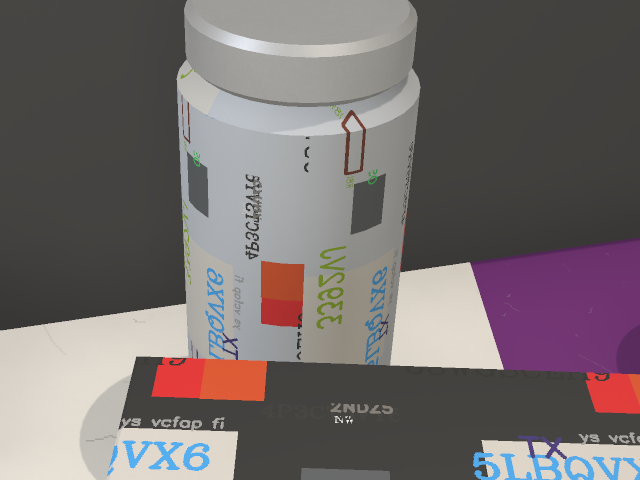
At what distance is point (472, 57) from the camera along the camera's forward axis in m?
0.332

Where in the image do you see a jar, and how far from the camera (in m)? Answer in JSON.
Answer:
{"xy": [295, 176], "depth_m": 0.229}

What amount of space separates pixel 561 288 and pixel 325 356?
0.145 meters

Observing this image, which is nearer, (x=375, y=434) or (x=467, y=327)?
(x=375, y=434)

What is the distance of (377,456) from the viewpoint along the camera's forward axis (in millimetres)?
195

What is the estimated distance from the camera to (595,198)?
0.384m

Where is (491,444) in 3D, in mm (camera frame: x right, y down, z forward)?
(35, 41, 199)

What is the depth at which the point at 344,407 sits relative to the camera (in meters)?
0.206

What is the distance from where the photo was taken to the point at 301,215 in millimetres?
235

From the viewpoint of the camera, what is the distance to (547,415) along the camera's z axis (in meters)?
0.206

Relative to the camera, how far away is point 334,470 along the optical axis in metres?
0.191

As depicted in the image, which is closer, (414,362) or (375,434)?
(375,434)

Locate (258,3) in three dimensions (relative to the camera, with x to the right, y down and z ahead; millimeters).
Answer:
(-15, -56, 235)

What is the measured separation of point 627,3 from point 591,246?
10.4 centimetres

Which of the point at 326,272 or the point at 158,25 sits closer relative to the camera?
the point at 326,272

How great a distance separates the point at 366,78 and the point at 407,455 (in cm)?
8.4

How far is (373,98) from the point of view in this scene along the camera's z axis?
0.754 ft

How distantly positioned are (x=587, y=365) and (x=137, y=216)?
16.1 centimetres
